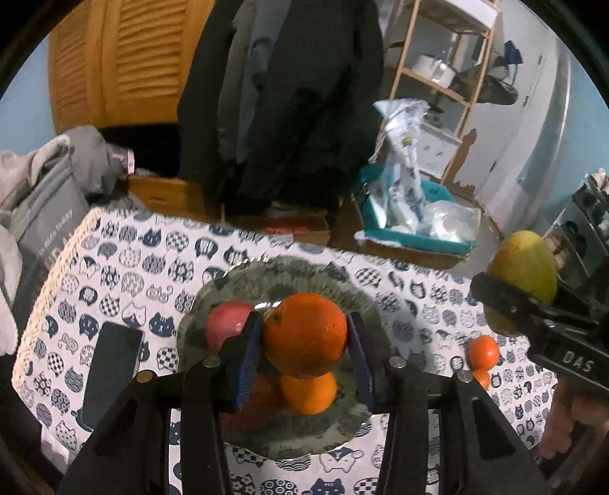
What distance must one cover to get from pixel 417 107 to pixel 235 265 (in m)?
0.572

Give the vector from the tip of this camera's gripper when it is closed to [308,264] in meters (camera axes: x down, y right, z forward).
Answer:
(-0.024, 0.009, 0.213)

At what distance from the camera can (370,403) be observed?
67 millimetres

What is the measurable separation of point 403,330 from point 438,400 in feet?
0.858

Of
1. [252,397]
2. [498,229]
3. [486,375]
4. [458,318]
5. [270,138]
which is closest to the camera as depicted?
[252,397]

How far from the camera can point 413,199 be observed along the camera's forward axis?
21.16 inches

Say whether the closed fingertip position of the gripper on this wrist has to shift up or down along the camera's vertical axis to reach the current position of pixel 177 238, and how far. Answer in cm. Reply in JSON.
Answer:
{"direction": "up", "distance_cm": 6.3}

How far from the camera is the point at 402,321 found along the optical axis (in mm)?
307

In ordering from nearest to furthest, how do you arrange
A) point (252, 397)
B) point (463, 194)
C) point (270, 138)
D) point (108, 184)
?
1. point (252, 397)
2. point (270, 138)
3. point (108, 184)
4. point (463, 194)

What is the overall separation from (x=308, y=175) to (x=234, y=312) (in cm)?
46.4

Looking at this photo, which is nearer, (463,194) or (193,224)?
(193,224)

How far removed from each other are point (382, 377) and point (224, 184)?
788 millimetres

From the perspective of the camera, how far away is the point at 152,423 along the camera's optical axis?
4.7cm

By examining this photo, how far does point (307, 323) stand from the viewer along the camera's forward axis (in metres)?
0.103

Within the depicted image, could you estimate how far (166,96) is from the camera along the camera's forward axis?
434 mm

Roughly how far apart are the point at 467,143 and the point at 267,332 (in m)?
1.891

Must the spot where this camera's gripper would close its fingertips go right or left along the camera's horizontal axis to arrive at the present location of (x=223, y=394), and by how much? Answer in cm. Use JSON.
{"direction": "left", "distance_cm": 2.6}

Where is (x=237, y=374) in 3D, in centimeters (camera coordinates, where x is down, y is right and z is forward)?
(4.1, -2.3, 7.2)

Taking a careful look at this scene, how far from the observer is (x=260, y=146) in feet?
1.441

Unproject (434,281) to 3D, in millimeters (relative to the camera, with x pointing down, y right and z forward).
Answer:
(46, 240, 377)

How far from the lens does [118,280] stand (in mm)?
278

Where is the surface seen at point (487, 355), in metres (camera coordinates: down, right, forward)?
(0.161, 0.301, 0.268)

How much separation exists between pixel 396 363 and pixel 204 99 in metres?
0.557

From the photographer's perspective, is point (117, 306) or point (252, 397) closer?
point (252, 397)

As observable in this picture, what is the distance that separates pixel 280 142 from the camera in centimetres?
44.2

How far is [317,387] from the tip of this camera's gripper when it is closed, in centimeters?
12.0

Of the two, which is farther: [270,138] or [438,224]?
[438,224]
